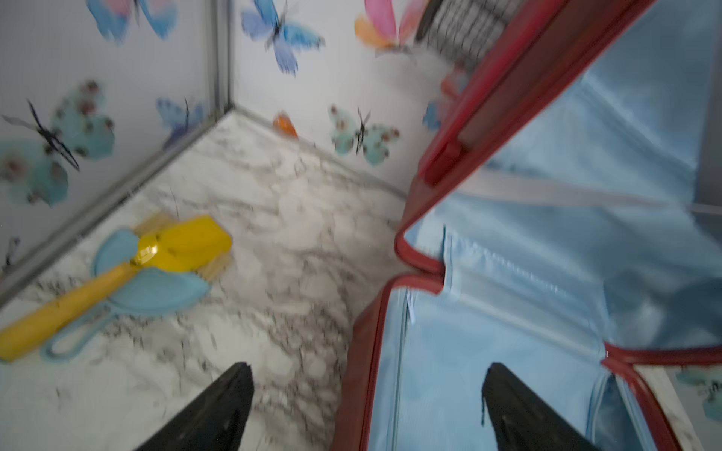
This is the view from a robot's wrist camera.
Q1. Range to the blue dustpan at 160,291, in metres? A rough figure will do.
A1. ~0.28 m

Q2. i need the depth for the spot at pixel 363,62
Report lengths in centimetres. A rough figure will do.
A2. ~42 cm

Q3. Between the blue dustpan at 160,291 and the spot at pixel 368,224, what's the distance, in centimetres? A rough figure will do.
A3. ~31 cm

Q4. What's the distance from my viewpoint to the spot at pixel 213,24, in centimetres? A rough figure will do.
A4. ~41 cm

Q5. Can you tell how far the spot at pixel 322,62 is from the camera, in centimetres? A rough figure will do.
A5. ~43 cm

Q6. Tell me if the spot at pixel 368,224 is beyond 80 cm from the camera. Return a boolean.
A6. False

